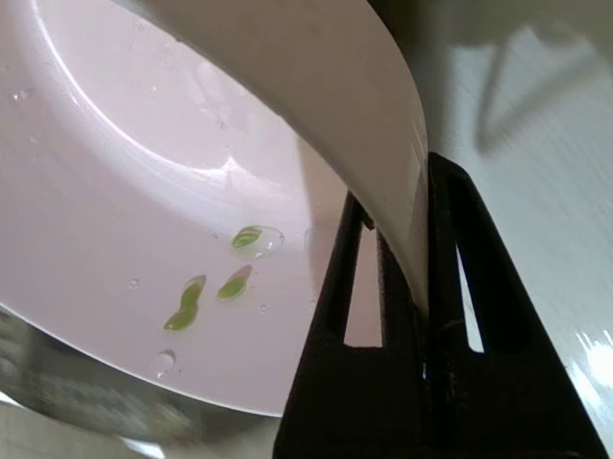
what is distance between the bowl at (x=44, y=168) and the spot at pixel (x=132, y=260) 1.4 in
From the camera, how far is the bowl at (x=44, y=168)? 6.8 in
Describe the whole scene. A pale, curved dish, like a bowl or plate, fills much of the left and middle of the view, with three small green pieces and some clear droplets on its inner surface. Black gripper fingers with openings in them come up from the bottom and pinch its rim. Behind it is a shiny, greyish surface with bright reflections and a blurry shadow, and something blurry and see-through or shiny is at the lower left.
The spot at pixel (x=62, y=143) — depth? 6.8 in
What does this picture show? Black gripper fingers are holding the rim of a white or pale pink dish that has a few small green bits and water droplets inside it.
Please tell me the depth of the spot at pixel (x=215, y=230) as seen from the camera. 7.3 in
